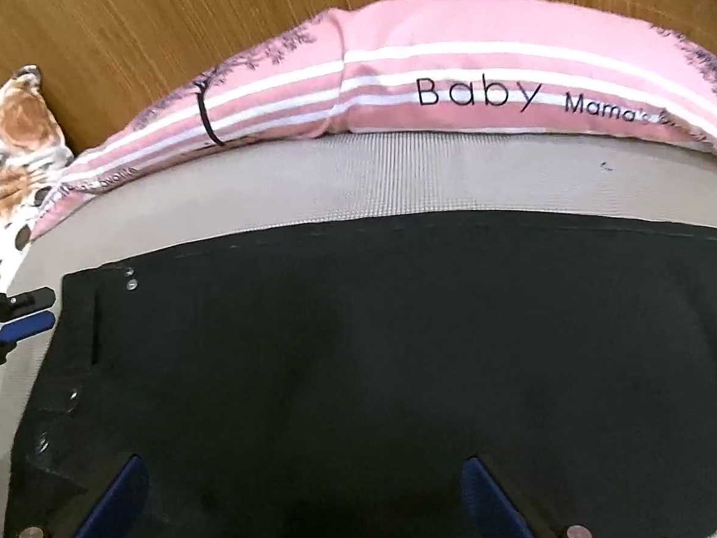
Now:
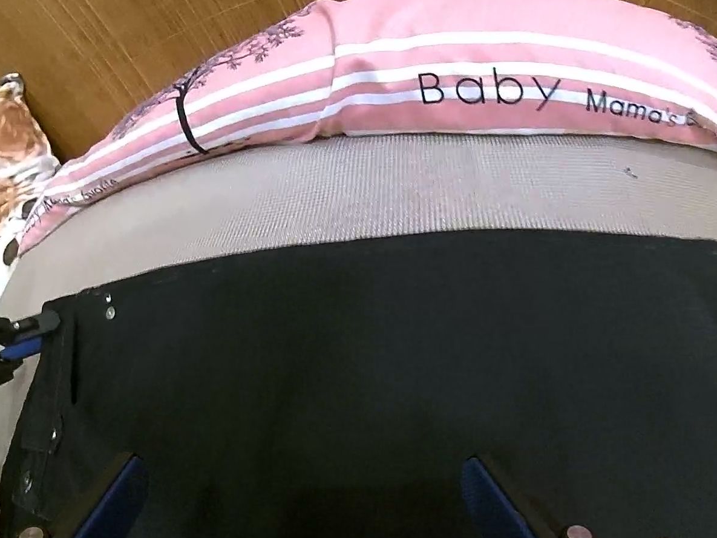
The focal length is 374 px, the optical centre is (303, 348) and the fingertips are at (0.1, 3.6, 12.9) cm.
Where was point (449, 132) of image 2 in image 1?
[443, 130]
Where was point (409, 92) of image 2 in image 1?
[409, 95]
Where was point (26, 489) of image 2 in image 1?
[41, 449]
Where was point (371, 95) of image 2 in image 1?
[375, 97]
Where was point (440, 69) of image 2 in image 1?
[436, 74]
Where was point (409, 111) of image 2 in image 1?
[408, 111]
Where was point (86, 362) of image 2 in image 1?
[106, 330]
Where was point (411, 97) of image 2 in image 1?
[410, 99]
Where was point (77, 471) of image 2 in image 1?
[96, 426]
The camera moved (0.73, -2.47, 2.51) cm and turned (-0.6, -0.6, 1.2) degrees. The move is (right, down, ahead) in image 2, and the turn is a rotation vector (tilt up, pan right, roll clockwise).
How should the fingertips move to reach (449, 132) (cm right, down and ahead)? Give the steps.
Match in image 1: (443, 130)
Lens distortion: too large to triangulate
Estimated depth: about 21.2 cm
Right of the camera: about 10.1 cm
Down from the camera: about -14.9 cm
Offset = (right, down, depth) - fingertips = (10.1, -14.9, 21.2) - (0.1, 3.6, 12.9) = (10.0, -18.5, 8.3) cm
Would closing now pinch that exact spot? no
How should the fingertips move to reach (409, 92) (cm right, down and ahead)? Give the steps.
Match in image 1: (409, 95)
Lens distortion: too large to triangulate
Estimated depth: about 19.0 cm
Right of the camera: about 6.7 cm
Down from the camera: about -16.2 cm
Offset = (right, down, depth) - fingertips = (6.7, -16.2, 19.0) - (0.1, 3.6, 12.9) = (6.6, -19.8, 6.1) cm
Would closing now pinch that exact spot? no
